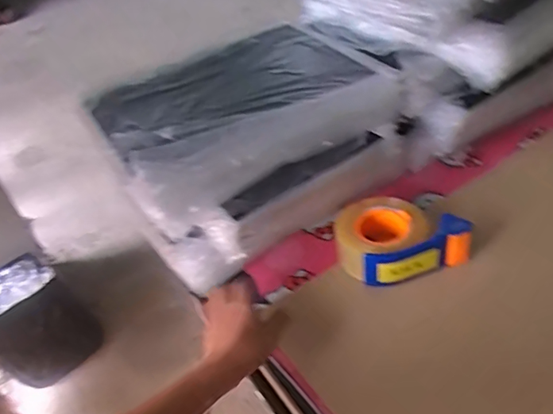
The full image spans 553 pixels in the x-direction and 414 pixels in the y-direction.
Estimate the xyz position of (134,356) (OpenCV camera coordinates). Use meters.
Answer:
(-0.527, 0.557, 1.865)

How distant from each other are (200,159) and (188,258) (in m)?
0.137

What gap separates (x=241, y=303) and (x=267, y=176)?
0.187m

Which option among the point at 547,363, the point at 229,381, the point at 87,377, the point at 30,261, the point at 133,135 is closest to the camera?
the point at 229,381

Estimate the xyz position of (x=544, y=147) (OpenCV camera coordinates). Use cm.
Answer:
(43.7, -9.8, 81.7)

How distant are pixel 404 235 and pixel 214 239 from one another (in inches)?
9.94

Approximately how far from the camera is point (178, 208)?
0.626 m

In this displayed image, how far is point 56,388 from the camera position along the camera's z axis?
5.679 feet

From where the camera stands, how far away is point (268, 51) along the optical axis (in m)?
0.844

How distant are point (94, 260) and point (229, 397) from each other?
84.9 cm

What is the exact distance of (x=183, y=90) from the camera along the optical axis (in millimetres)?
749

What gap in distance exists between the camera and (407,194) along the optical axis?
844 mm

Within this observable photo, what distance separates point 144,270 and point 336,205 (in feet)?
4.472

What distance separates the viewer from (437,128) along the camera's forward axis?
0.791 meters

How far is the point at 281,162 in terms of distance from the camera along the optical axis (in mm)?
675

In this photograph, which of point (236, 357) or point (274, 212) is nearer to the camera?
point (236, 357)

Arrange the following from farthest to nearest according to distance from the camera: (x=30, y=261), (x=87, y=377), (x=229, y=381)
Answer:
1. (x=87, y=377)
2. (x=30, y=261)
3. (x=229, y=381)

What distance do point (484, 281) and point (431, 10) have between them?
359mm

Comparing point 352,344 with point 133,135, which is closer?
point 352,344

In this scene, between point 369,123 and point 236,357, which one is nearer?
point 236,357

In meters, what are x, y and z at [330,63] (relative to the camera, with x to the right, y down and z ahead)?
(0.083, -0.221, 0.774)

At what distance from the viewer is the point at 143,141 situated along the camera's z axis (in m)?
0.645

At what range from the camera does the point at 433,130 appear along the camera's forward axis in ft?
2.603
